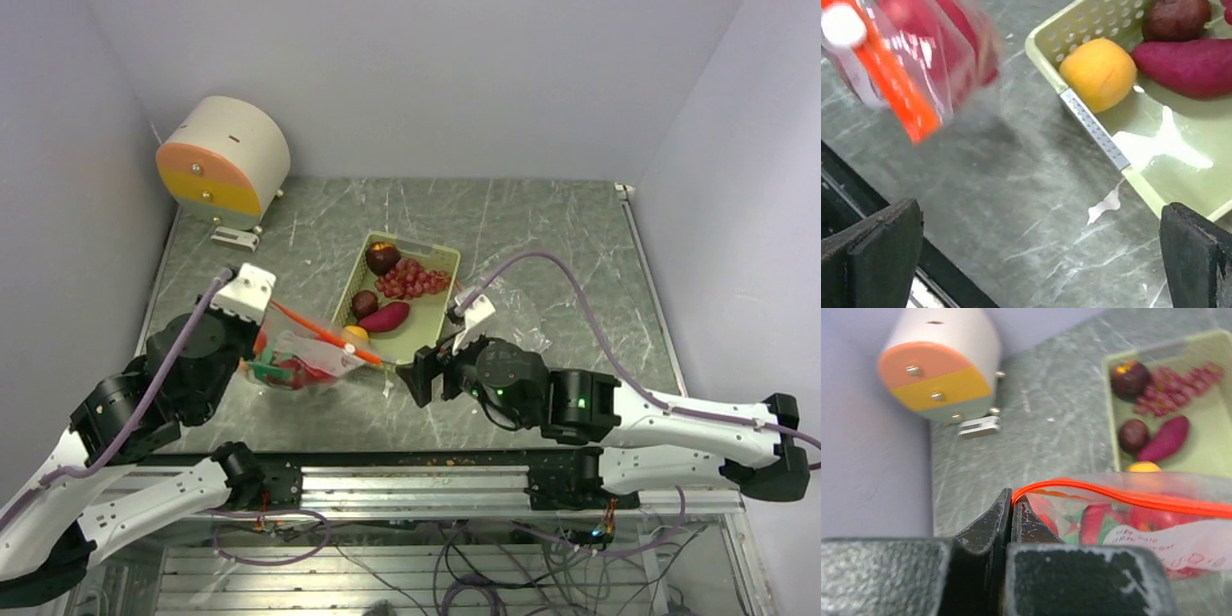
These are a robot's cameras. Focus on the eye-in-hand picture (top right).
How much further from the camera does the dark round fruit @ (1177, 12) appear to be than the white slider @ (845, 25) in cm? About 21.7 centimetres.
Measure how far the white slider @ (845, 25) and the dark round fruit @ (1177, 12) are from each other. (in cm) About 30.3 centimetres.
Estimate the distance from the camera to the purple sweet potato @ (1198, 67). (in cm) About 37.6 centimetres.
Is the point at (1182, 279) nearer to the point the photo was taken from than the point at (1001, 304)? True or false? True.
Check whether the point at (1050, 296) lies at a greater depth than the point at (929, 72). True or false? True.
